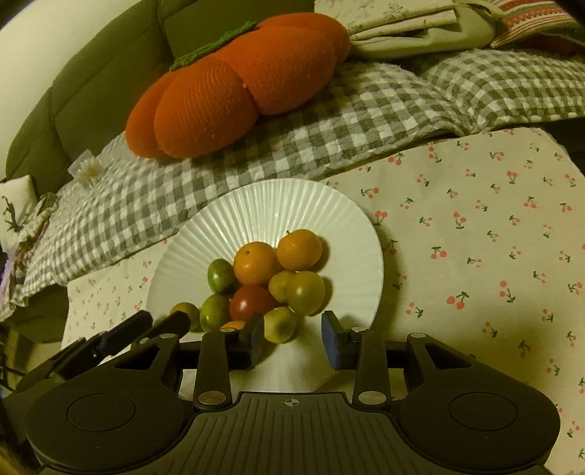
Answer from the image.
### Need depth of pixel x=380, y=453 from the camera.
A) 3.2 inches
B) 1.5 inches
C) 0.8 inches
B

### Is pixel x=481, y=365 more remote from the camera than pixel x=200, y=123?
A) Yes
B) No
B

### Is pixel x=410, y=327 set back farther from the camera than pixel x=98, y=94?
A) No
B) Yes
A

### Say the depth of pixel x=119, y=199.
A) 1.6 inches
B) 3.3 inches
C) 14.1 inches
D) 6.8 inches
C

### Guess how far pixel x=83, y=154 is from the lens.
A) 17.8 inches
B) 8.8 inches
A

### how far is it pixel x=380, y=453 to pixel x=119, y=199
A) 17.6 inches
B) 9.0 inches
A

